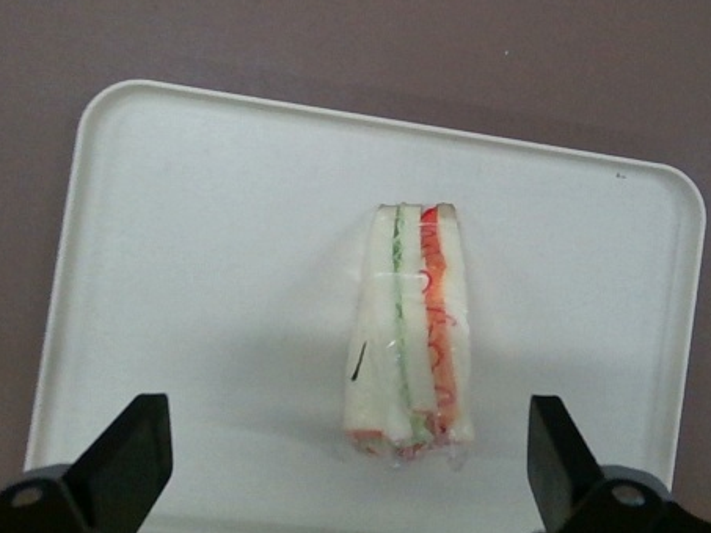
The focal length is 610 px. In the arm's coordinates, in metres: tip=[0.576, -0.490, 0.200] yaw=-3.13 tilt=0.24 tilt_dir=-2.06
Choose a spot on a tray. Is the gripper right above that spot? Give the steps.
Tray: at (218, 212)
Going straight down, the gripper lands at: (338, 312)
Gap right in the image ≈ -0.069 m
Gap up in the image ≈ 0.060 m
Image right, in the arm's axes = (cos(yaw), sin(yaw)) = (cos(-3.13), sin(-3.13)) = (-1.000, -0.012)
Image up, in the arm's axes = (-sin(yaw), cos(yaw)) = (0.012, -1.000)
Move = gap right × image right + gap up × image up = -0.069 × (-1.000, -0.012) + 0.060 × (0.012, -1.000) = (0.070, -0.059) m
Target = tip + move = (0.576, -0.490) + (0.070, -0.059) = (0.646, -0.549) m
Length of the move = √(0.070² + (-0.059)²) = 0.092 m
Lined up (within 0.02 m)? 0.092 ≥ 0.02, so no
